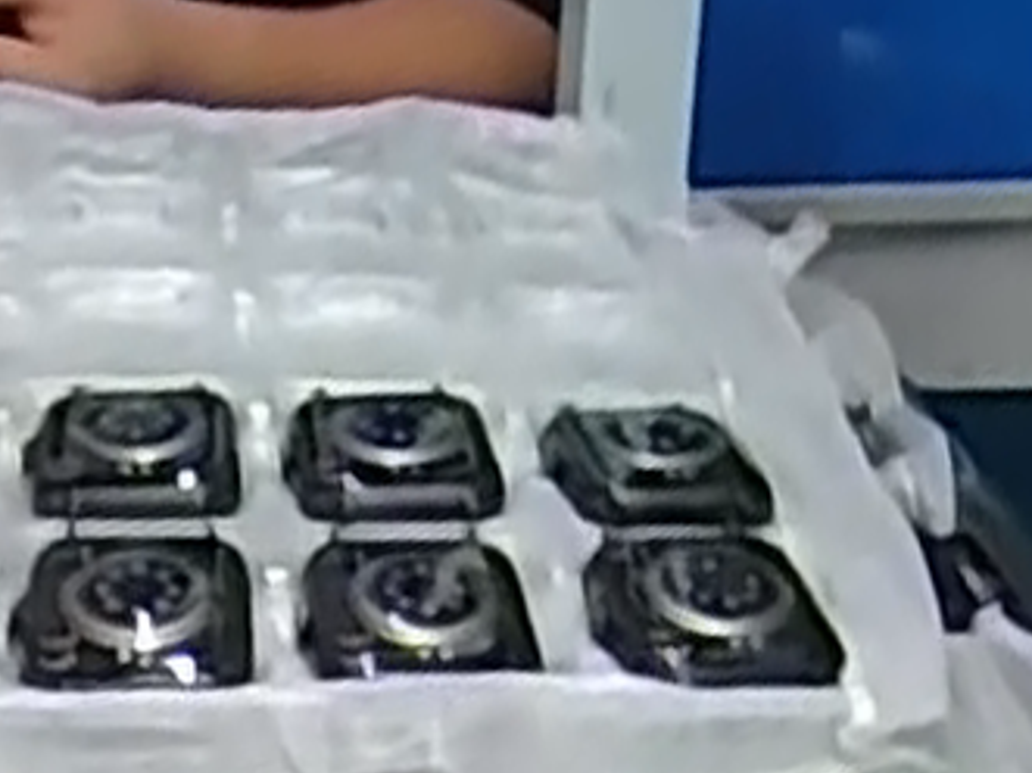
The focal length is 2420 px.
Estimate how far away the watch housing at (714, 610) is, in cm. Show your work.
Opposite edges: (593, 636), (833, 631)
Physical size: about 4.1 cm
Size in the image = sqrt((833 - 593)^2 + (636 - 631)^2) = 240 px
Depth = focal length * physical size / size in the image = 2420 * 4.1 / 240 = 41.3 cm
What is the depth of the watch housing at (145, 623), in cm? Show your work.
Opposite edges: (9, 621), (251, 621)
Physical size: about 3.9 cm
Size in the image = 251 - 9 = 242 px
Depth = focal length * physical size / size in the image = 2420 * 3.9 / 242 = 39.0 cm
